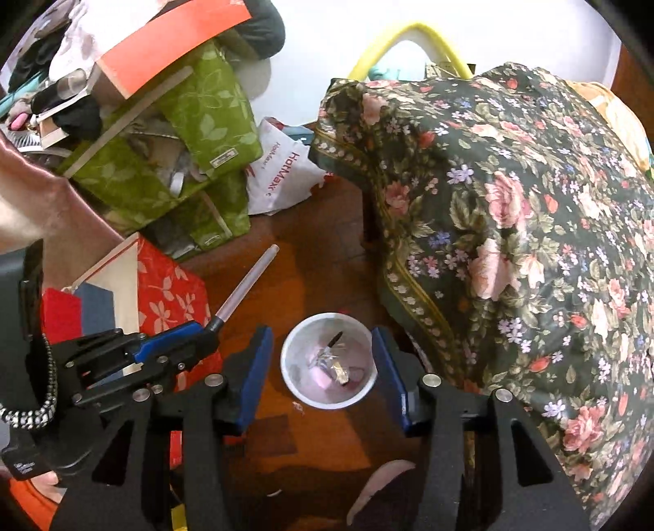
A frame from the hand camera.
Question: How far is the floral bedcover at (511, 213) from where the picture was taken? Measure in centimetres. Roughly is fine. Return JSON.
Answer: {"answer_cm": 18}

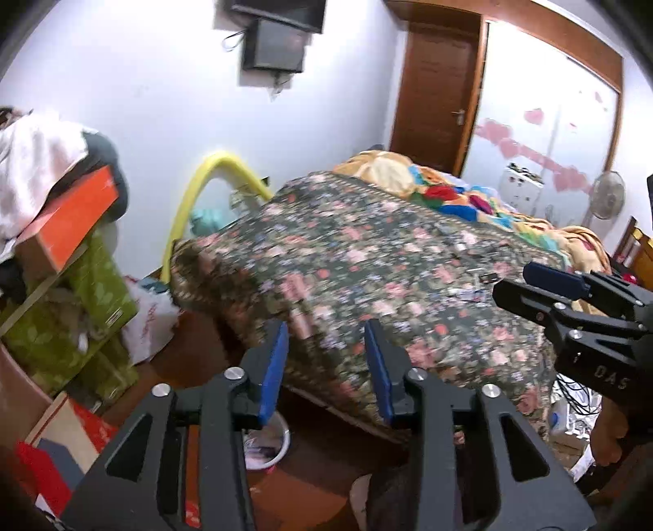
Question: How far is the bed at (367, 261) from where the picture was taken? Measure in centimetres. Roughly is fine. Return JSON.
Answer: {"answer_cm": 60}

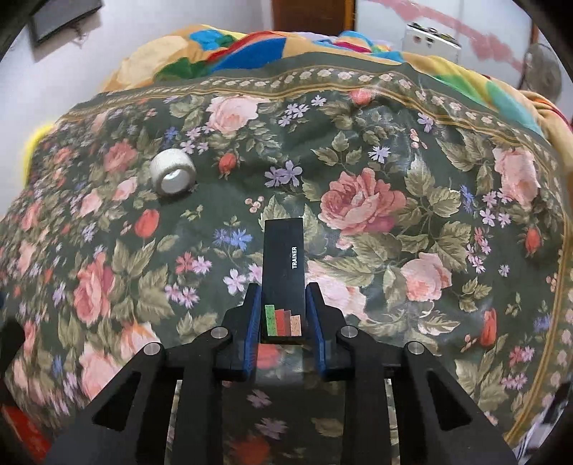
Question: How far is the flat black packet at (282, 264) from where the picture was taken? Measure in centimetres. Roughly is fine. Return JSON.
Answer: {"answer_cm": 13}

